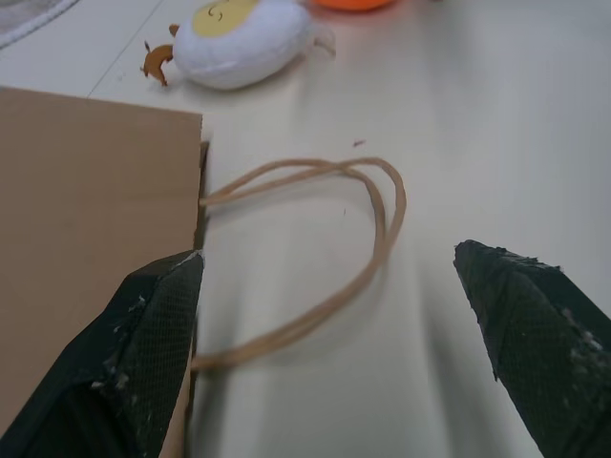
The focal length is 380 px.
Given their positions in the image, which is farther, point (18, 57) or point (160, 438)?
point (18, 57)

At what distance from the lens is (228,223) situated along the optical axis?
19.0 centimetres

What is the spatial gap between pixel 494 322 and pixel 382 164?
118mm

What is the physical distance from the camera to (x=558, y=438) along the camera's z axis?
0.213 ft

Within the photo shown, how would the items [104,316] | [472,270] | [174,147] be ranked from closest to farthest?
1. [104,316]
2. [472,270]
3. [174,147]

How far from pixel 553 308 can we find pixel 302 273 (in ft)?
0.362

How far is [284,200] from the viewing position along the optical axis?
19.1 centimetres

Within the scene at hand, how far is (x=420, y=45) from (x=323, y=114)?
0.082m

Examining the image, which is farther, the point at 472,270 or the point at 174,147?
the point at 174,147

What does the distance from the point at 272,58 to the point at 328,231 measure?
4.94 inches

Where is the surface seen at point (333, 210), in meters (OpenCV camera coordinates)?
(0.013, -0.010, 0.181)

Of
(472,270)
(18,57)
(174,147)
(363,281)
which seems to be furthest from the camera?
(18,57)

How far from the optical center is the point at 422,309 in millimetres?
145

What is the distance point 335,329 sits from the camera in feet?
0.485

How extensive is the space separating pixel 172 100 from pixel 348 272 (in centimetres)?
19.1

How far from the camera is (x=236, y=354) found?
0.491 ft

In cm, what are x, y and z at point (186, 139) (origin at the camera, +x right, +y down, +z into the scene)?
(-6.4, -4.9, 20.2)

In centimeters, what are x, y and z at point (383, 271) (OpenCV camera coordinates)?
(3.2, 1.7, 15.7)

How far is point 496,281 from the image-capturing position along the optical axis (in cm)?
8.2

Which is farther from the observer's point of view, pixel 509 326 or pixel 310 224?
pixel 310 224

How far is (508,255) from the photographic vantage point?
0.084 metres

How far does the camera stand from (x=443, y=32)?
0.242 metres

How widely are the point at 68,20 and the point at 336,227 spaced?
1.428ft
